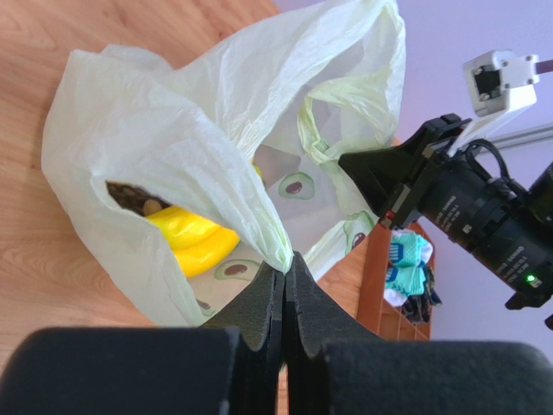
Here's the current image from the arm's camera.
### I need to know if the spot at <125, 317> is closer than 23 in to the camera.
yes

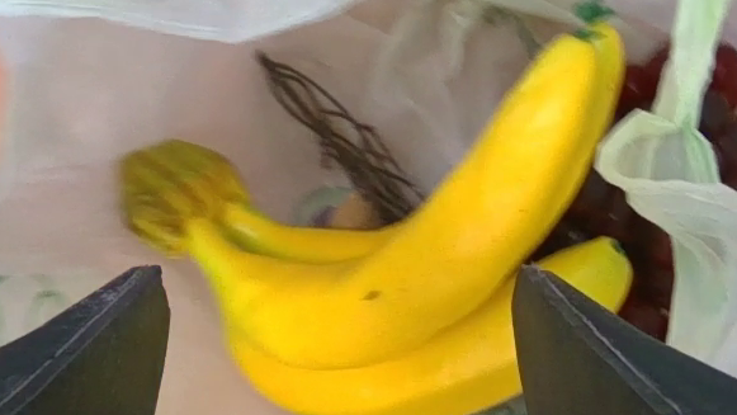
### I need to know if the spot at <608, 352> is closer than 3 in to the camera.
no

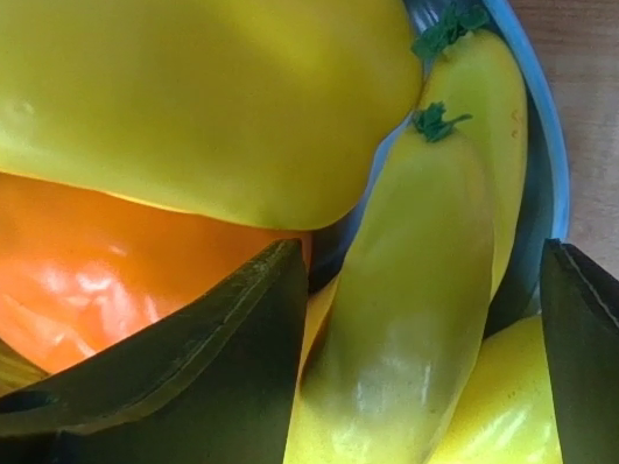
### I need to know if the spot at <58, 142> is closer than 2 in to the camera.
no

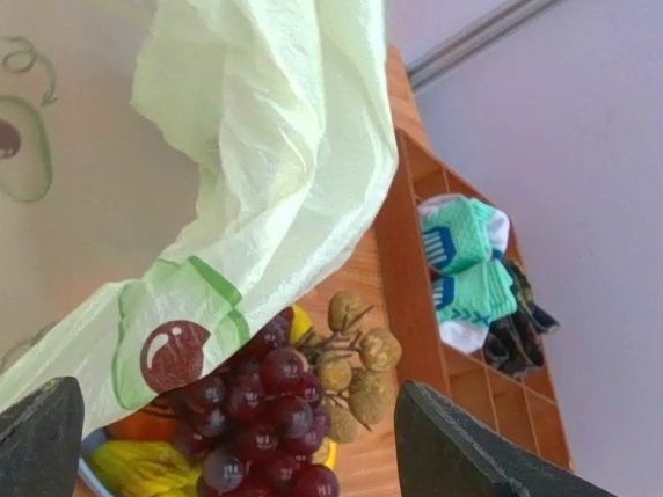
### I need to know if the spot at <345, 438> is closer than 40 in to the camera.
yes

